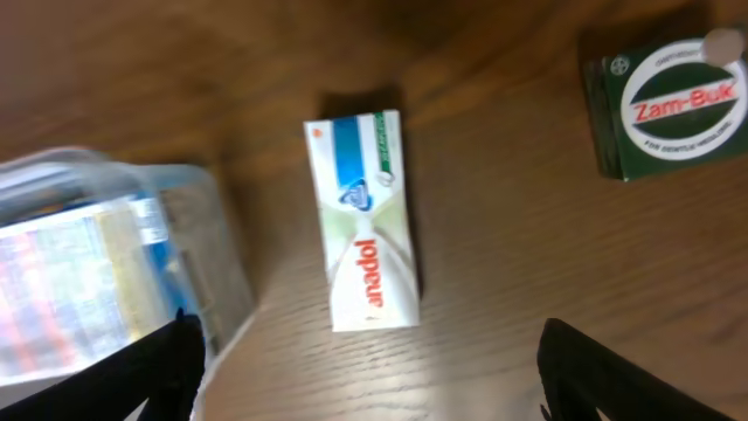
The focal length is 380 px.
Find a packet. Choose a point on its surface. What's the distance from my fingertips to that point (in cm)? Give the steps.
Where the fingertips would meet: at (369, 348), depth ≈ 9.5 cm
Packet: at (354, 144), depth ≈ 20.2 cm
Ahead = object depth - fingertip depth = 20.2 - 9.5 = 10.7 cm
Right of the fingertips ≈ -0.8 cm
Down from the fingertips ≈ -6.9 cm
Total distance = √(ahead² + right² + down²) = √(10.7² + (-0.8)² + (-6.9)²) = 12.8 cm
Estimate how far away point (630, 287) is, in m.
0.22
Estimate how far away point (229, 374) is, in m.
0.27
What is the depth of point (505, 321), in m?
0.24
